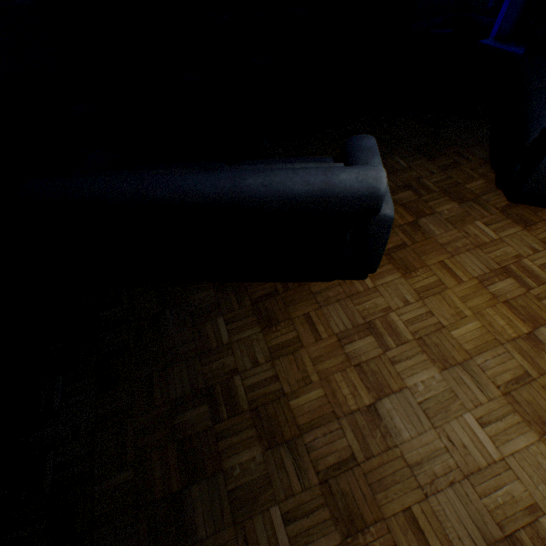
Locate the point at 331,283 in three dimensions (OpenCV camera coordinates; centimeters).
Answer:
(49, 9, 230)

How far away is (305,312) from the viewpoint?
7.11 feet

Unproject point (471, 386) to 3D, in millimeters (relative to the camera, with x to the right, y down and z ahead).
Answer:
(1267, 722, 1743)

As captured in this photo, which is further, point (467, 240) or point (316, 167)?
point (467, 240)

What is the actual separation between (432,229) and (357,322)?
4.09ft

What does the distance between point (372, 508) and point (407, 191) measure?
272 cm

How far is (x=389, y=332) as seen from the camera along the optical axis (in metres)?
2.00

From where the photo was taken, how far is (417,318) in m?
2.05

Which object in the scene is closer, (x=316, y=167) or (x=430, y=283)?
(x=316, y=167)

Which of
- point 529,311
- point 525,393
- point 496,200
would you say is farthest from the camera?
point 496,200

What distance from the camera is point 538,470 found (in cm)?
147

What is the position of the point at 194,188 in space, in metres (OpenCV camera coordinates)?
(-0.47, -0.50, 1.63)

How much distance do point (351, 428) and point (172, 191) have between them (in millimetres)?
1804

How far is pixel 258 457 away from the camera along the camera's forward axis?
1627 mm

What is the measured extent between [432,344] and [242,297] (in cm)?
147

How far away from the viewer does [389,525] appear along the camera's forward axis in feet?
4.59

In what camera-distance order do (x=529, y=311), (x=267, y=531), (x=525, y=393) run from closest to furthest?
(x=267, y=531)
(x=525, y=393)
(x=529, y=311)

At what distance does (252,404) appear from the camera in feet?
5.92

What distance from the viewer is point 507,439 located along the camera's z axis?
1562 mm

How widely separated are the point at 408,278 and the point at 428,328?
0.45 m

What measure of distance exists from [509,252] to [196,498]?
294 centimetres

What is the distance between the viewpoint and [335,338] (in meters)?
2.02

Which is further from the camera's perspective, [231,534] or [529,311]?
[529,311]
